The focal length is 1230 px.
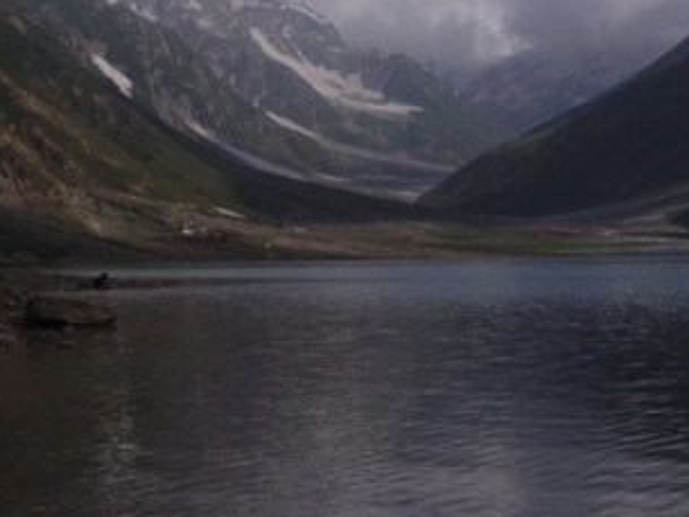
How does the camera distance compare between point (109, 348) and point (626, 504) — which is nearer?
point (626, 504)

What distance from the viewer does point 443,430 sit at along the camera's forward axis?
146 feet

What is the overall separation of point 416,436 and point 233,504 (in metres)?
11.5

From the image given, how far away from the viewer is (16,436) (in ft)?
142

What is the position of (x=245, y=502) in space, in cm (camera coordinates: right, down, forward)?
(-260, 646, 3336)

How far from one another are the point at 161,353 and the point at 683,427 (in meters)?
36.2

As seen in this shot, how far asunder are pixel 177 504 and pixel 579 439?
15.5 m

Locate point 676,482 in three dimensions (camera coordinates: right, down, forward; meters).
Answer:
(9.55, 6.43, 35.22)

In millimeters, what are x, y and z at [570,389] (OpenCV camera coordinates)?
(10162, 5883, 55078)

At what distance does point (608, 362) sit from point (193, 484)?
115 ft

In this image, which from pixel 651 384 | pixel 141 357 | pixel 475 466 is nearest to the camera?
pixel 475 466

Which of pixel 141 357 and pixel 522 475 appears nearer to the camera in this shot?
pixel 522 475

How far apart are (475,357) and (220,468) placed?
33.1 metres

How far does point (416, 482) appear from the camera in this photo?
117 ft

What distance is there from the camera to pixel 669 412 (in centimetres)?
4820

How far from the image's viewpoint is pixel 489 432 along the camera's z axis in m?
43.9

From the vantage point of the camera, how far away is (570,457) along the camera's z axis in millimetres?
39138

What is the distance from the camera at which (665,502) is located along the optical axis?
1285 inches

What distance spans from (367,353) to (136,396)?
21449 millimetres

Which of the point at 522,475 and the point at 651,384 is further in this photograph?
the point at 651,384

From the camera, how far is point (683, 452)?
1566 inches

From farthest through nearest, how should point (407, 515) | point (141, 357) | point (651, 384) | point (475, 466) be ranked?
point (141, 357) → point (651, 384) → point (475, 466) → point (407, 515)

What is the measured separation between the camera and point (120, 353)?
72252 mm
